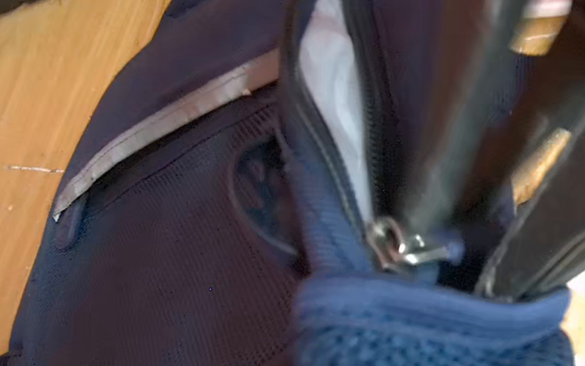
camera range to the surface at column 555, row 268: 0.069 m
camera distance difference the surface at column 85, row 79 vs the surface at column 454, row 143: 0.344 m
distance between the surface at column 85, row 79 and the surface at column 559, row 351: 0.406 m
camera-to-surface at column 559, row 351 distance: 0.070 m
